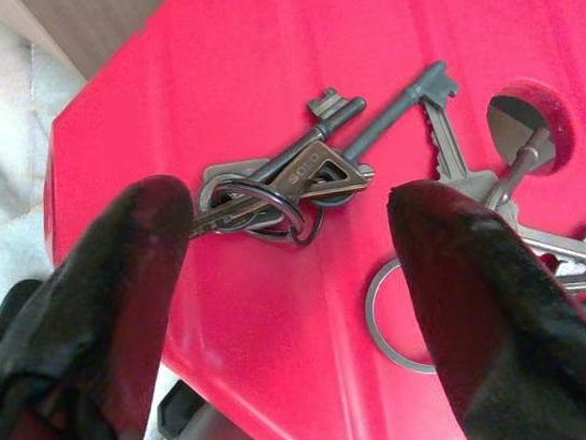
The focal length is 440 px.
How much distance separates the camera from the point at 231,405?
11.3 centimetres

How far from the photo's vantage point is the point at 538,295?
0.060m

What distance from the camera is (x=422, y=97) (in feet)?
0.450

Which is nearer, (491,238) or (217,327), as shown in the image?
(491,238)

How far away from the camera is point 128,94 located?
136 millimetres

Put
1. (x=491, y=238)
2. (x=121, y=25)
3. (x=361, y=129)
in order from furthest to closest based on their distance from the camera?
(x=121, y=25)
(x=361, y=129)
(x=491, y=238)

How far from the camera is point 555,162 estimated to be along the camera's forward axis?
0.141 m

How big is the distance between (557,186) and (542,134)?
0.058 feet

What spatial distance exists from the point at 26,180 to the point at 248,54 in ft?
1.840

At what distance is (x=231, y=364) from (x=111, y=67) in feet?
0.330

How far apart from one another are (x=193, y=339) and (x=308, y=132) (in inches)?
2.65

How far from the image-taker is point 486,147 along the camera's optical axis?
0.453 feet

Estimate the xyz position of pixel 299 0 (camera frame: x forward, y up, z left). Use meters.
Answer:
(0.147, 0.076, -0.002)

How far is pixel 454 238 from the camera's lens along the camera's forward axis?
7.1 cm

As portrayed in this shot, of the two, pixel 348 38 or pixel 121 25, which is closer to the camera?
pixel 348 38

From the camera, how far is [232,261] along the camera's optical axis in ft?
0.405

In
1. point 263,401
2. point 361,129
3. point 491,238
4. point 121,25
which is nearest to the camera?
point 491,238

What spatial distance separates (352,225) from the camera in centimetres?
12.7

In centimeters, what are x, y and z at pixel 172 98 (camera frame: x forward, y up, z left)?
(13.7, 3.9, 3.9)

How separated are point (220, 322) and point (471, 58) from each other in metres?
0.117

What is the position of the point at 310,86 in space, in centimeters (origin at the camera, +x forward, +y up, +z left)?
(13.9, 4.3, -0.6)

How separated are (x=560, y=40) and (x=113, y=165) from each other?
155 millimetres

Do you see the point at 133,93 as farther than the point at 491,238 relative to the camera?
Yes
